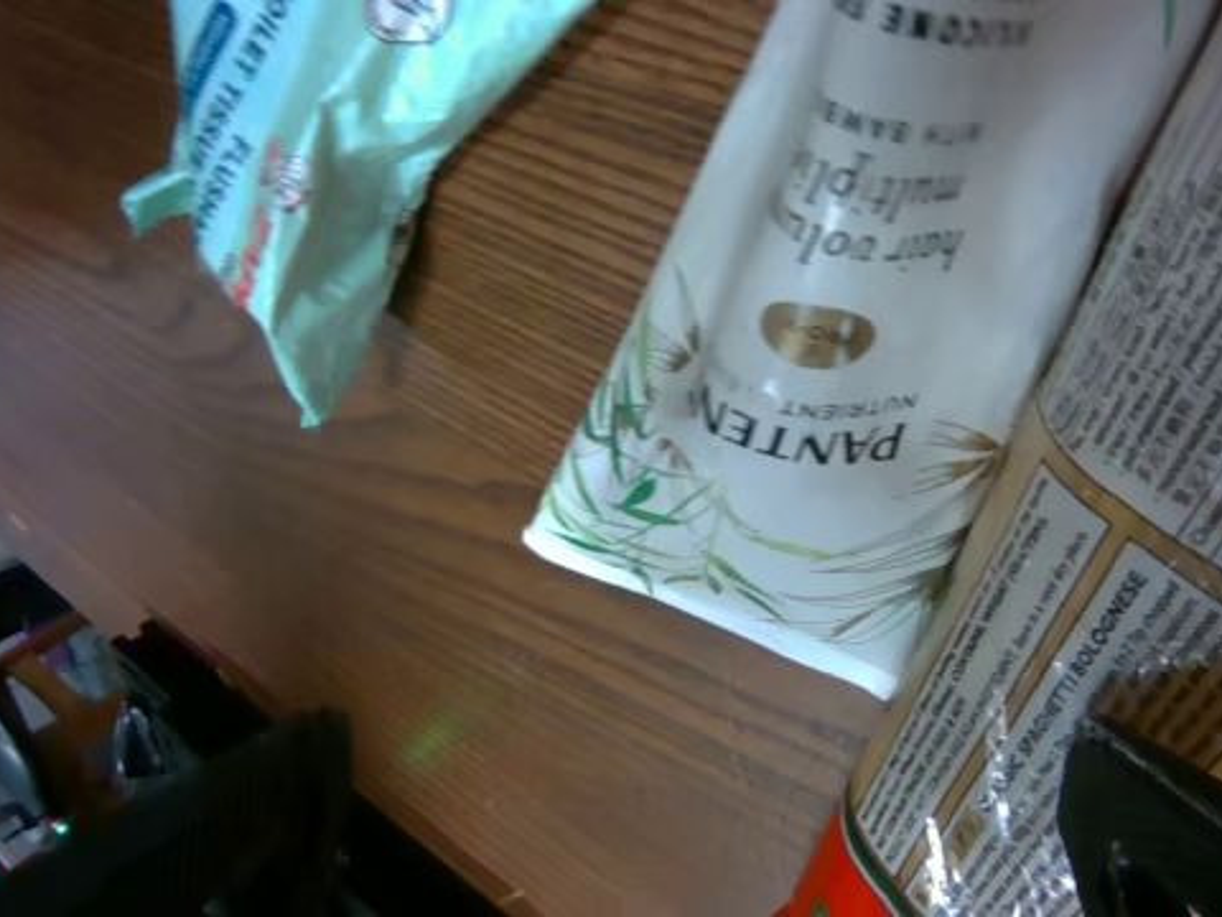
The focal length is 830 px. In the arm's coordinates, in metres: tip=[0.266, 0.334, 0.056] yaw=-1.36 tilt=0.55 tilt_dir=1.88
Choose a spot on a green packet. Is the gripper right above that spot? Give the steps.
Green packet: at (342, 87)
Spot straight below the gripper: (831, 591)
Error right in the picture ≈ -0.091 m
Error up in the picture ≈ 0.067 m
Picture right, in the arm's axes = (cos(yaw), sin(yaw)) = (cos(-1.36), sin(-1.36)) = (0.209, -0.978)
Picture up, in the arm's axes = (-sin(yaw), cos(yaw)) = (0.978, 0.209)
Move = error right · picture right + error up · picture up = -0.091 · (0.209, -0.978) + 0.067 · (0.978, 0.209) = (0.047, 0.103) m
New position = tip + move = (0.266, 0.334) + (0.047, 0.103) = (0.313, 0.437) m
Distance to move = √(0.047² + 0.103²) = 0.113 m
Lined up (within 0.02 m)? 0.113 ≥ 0.02, so no
